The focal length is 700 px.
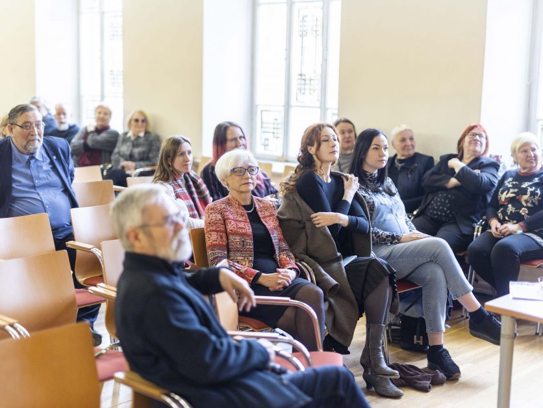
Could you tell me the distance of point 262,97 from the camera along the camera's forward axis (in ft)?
25.2

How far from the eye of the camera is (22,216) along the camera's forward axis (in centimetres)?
406

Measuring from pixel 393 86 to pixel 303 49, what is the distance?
1589 millimetres

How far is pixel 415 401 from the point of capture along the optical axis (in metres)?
3.51

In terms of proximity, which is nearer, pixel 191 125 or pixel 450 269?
pixel 450 269

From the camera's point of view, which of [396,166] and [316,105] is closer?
[396,166]

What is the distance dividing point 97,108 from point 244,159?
4898 millimetres

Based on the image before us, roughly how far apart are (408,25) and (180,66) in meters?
2.80

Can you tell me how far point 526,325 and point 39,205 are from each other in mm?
3359

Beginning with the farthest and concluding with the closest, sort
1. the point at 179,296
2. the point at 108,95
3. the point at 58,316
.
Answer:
1. the point at 108,95
2. the point at 58,316
3. the point at 179,296

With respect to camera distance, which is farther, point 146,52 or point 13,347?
point 146,52

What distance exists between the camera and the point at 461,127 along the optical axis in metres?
5.54

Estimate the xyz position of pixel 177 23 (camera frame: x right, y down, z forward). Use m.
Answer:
(-1.01, -1.93, 7.55)

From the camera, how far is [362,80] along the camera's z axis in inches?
240

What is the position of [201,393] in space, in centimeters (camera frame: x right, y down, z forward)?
(-21, 56, 208)

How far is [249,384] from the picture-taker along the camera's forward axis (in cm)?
213

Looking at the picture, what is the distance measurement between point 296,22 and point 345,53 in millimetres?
1271

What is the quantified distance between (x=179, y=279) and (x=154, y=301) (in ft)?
0.51

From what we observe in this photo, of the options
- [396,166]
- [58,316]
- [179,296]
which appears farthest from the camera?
[396,166]

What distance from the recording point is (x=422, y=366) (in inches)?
156

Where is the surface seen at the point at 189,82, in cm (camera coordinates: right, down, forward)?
(-88, -129, 754)

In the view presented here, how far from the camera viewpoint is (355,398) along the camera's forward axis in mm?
2279

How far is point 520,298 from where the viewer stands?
2.86 metres
